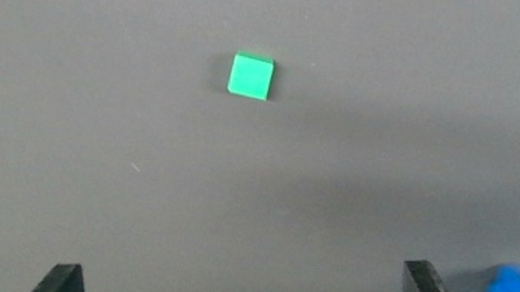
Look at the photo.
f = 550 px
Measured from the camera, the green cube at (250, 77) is 531 millimetres away.
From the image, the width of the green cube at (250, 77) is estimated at 44 millimetres.
